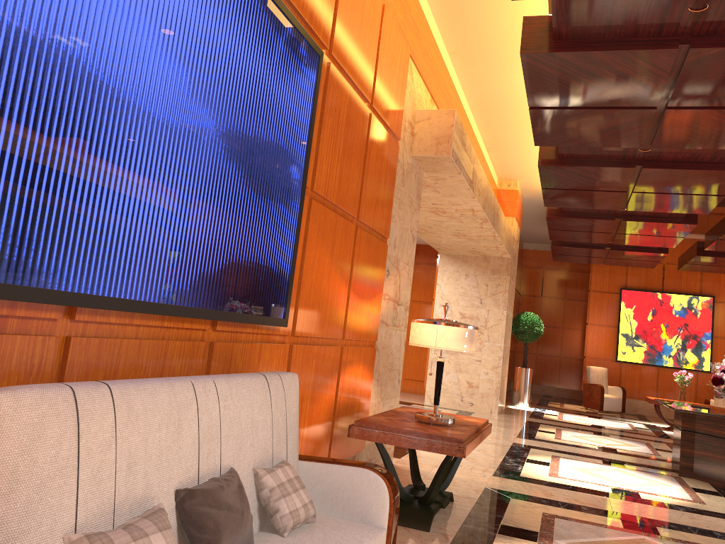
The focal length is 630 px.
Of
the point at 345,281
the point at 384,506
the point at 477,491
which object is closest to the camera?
the point at 384,506

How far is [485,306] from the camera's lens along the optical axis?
11.2 metres

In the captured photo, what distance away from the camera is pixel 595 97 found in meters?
5.19

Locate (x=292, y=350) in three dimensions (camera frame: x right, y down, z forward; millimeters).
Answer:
(-373, 556, 3354)

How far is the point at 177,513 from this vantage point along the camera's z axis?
186cm

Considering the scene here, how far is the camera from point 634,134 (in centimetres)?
592

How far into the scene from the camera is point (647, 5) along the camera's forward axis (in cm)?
394

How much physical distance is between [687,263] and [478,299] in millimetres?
4898

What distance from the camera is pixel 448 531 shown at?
3.87m

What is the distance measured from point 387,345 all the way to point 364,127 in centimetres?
195

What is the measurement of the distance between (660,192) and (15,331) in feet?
25.3

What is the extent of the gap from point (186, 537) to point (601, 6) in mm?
3822

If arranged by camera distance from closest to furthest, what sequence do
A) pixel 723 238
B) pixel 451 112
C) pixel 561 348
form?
pixel 451 112 < pixel 723 238 < pixel 561 348

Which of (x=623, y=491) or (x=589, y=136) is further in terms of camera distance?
(x=589, y=136)

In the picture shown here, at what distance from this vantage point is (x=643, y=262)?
13.3 metres

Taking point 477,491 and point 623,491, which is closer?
point 477,491

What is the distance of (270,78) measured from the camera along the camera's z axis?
279cm

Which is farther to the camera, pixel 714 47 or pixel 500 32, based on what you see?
pixel 500 32

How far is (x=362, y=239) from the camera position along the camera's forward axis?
4.31 meters

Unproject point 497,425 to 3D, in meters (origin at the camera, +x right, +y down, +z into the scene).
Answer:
(2.01, 2.66, 9.35)

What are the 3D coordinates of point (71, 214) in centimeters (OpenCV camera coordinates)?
(-81, -9, 176)

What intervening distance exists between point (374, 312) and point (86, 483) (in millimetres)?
3261

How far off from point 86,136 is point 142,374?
2.80 feet
